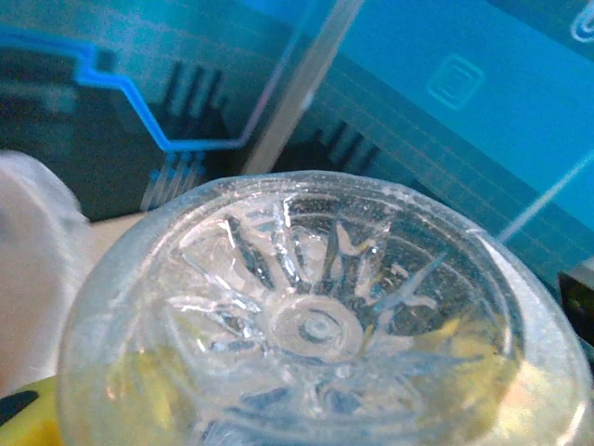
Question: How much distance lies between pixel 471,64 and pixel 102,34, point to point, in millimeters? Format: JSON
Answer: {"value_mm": 567}

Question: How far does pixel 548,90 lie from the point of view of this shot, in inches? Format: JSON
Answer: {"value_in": 22.5}

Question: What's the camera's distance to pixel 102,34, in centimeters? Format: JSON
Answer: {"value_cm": 41.7}

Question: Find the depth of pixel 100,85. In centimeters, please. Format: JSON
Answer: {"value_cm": 45.8}

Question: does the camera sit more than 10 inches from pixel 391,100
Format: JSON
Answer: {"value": true}

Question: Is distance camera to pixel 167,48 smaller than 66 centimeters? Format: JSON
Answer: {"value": true}

